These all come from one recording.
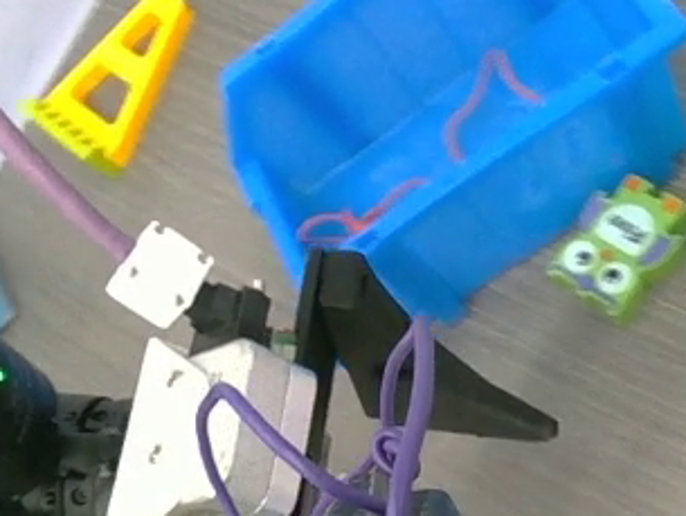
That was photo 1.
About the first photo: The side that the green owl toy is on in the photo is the right.
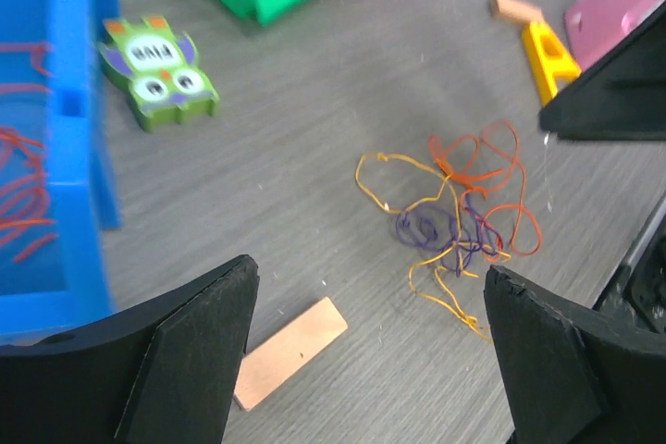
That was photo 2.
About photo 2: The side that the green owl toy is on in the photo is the left.
